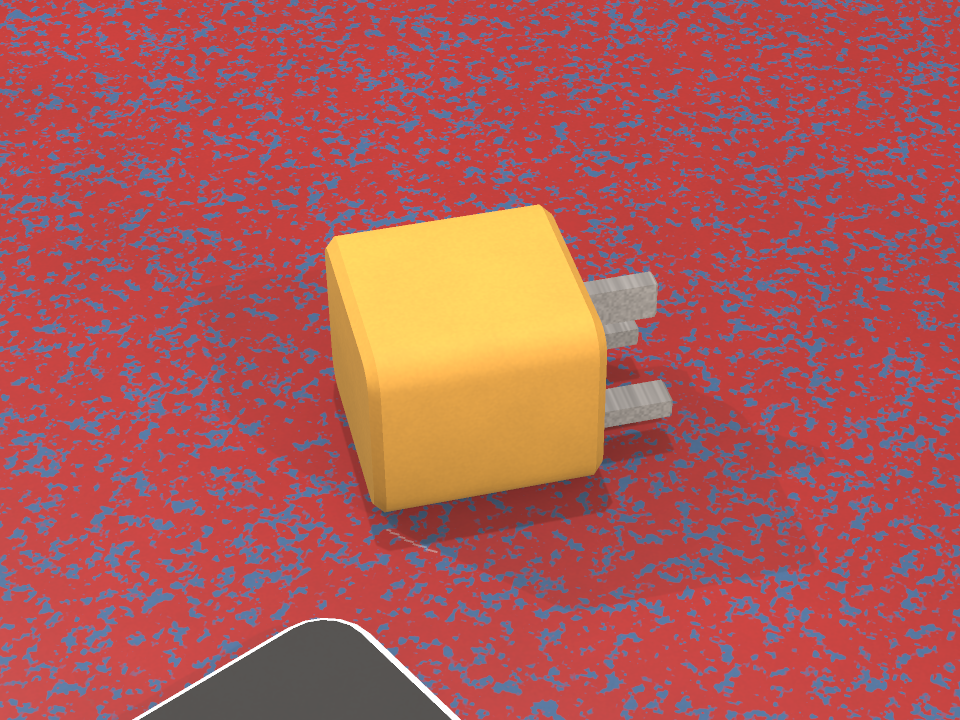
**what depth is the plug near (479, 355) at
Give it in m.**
0.374

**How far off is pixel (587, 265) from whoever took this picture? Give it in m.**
0.452

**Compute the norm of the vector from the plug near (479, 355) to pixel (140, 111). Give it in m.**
0.159

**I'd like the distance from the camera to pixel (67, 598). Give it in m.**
0.380

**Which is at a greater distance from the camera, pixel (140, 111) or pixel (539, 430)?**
pixel (140, 111)

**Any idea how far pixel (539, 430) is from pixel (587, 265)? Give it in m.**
0.074

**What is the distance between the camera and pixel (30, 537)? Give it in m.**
0.392

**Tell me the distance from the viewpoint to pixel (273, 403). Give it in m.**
0.419

